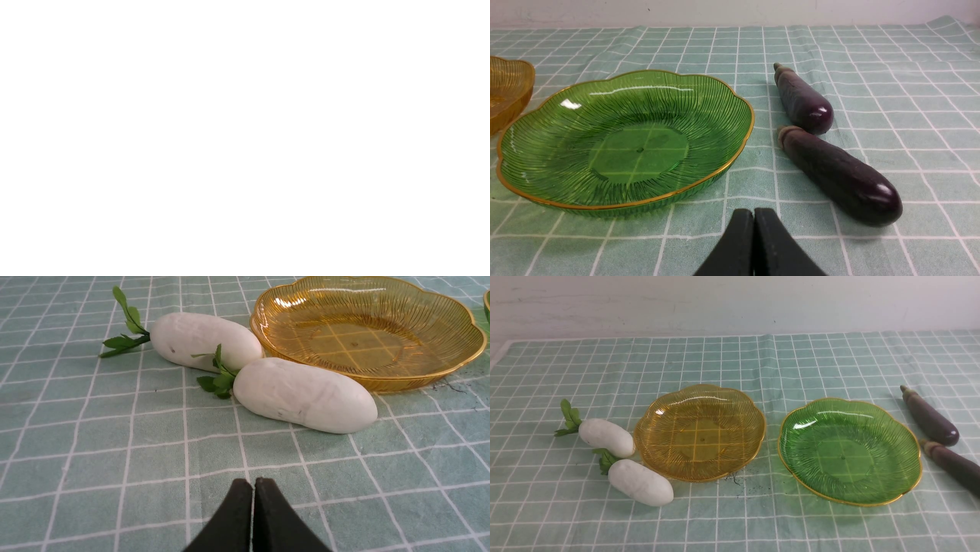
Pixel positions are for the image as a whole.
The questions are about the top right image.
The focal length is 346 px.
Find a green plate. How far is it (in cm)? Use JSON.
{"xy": [624, 142], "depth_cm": 40.3}
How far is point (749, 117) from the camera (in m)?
0.37
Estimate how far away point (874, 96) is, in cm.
48.1
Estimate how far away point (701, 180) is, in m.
0.29
